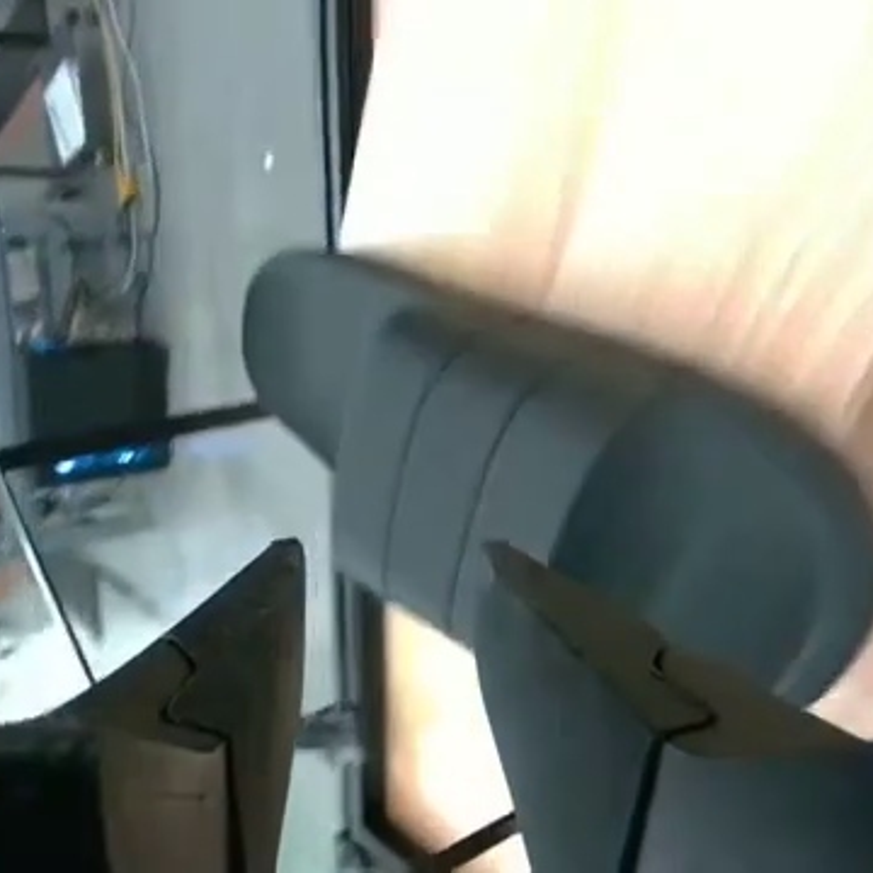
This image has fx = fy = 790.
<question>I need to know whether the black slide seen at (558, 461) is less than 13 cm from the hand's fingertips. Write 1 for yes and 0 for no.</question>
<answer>1</answer>
